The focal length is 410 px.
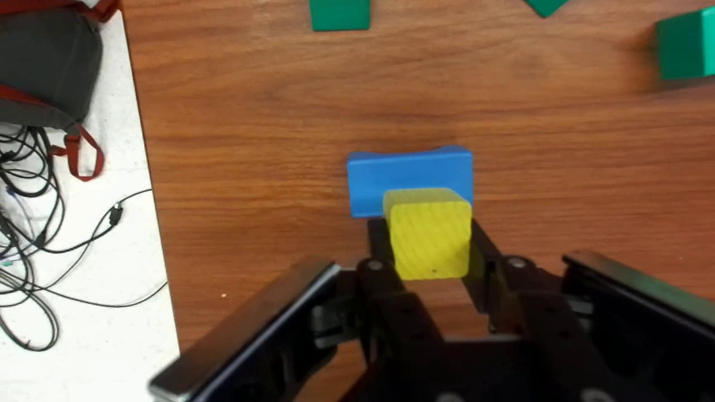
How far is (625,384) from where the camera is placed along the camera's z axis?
75 mm

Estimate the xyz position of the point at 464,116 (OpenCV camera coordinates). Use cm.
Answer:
(5.8, -4.6, 22.0)

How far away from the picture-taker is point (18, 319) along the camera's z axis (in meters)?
1.122

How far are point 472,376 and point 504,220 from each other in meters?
0.165

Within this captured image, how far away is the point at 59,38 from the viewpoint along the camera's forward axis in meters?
0.845

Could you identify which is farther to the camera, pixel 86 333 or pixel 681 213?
pixel 86 333

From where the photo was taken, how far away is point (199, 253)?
24.5 cm

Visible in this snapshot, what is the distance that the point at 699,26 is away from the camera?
179mm

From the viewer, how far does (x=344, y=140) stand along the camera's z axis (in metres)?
0.225

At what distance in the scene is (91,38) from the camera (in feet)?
2.958

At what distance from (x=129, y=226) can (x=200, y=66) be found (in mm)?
962

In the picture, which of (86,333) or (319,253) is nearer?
(319,253)

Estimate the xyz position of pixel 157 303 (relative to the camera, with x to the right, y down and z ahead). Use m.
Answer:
(-0.528, 0.268, 1.084)

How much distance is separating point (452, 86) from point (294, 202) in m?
0.107

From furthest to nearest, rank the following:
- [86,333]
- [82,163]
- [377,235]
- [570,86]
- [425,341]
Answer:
[86,333] → [82,163] → [570,86] → [377,235] → [425,341]

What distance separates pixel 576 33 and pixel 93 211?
113.3 cm

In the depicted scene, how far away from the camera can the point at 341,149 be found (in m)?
0.227

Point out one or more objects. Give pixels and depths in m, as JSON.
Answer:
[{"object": "yellow block", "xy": [430, 240], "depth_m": 0.151}]
